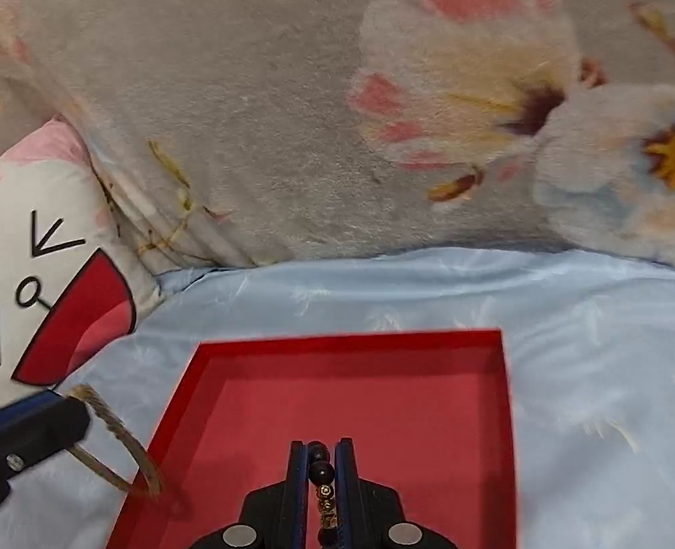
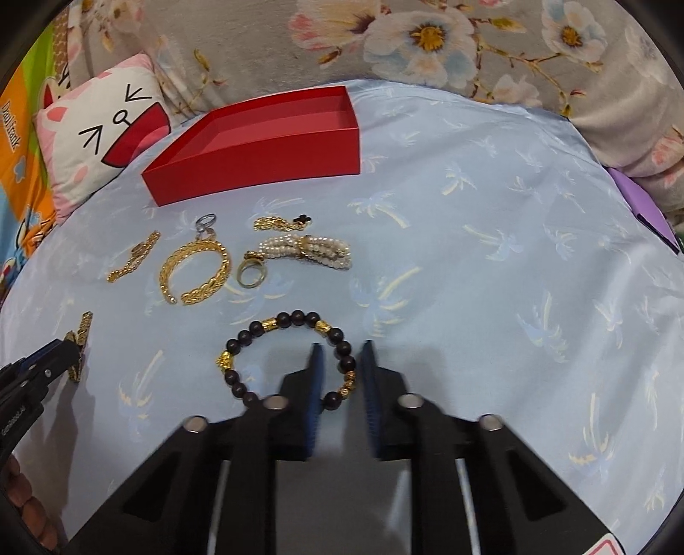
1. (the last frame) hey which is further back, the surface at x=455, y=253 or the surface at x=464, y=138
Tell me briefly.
The surface at x=464, y=138 is deeper.
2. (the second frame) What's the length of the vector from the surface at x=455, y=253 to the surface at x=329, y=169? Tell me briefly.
My estimate is 14.4 cm.
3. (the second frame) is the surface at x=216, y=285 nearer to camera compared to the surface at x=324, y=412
no
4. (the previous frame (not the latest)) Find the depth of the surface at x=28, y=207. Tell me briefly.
I'd estimate 39.9 cm.
